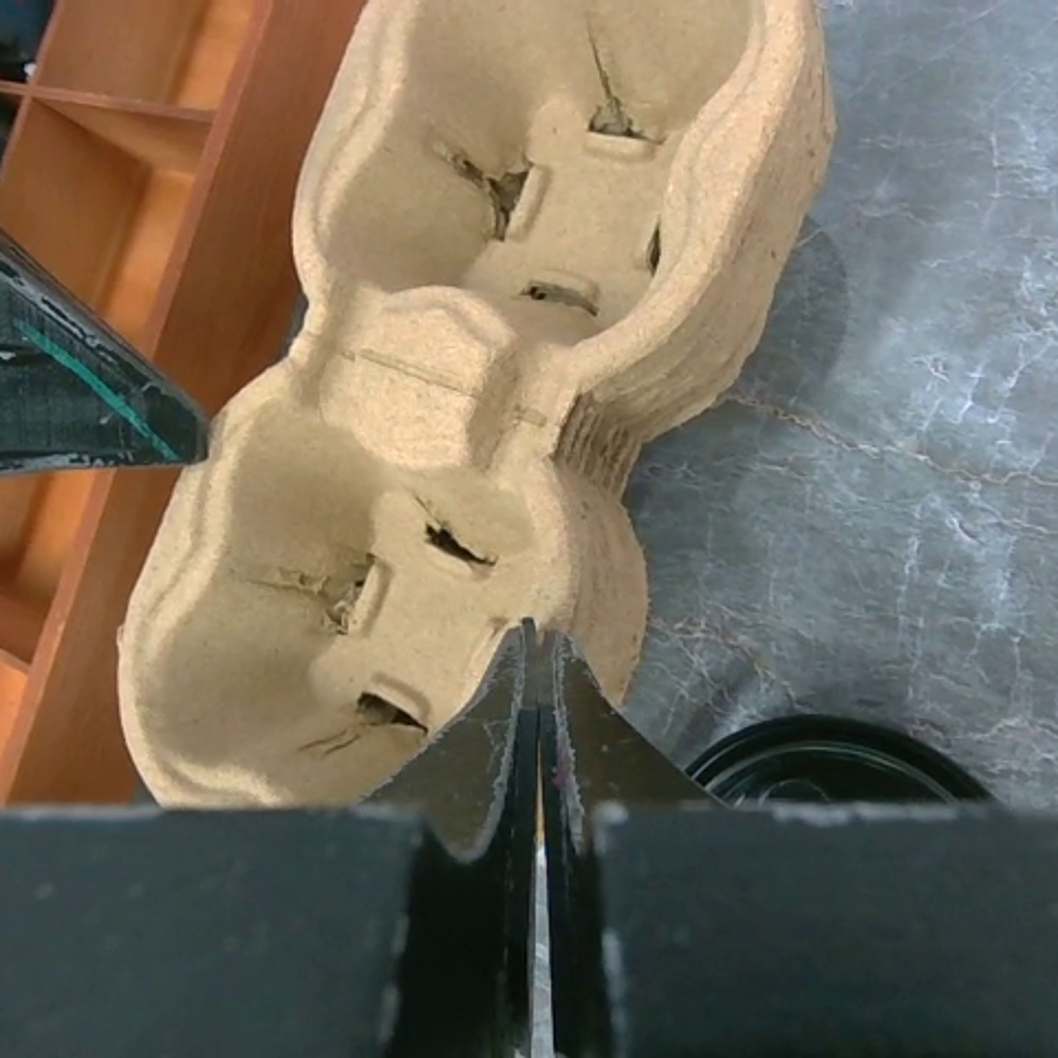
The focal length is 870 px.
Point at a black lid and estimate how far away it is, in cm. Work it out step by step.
Position in the image: (794, 759)
Opposite edges: (697, 760), (946, 757)
Size in pixels = √((946 - 697)² + (760 - 757)²) = 249 px
True size ≈ 5.5 cm
Depth = focal length · true size / size in pixels = 870 · 5.5 / 249 = 19.2 cm
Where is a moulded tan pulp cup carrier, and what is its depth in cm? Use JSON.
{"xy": [554, 192], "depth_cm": 21.4}
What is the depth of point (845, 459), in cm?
22.1
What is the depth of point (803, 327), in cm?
22.9
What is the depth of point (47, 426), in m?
0.17
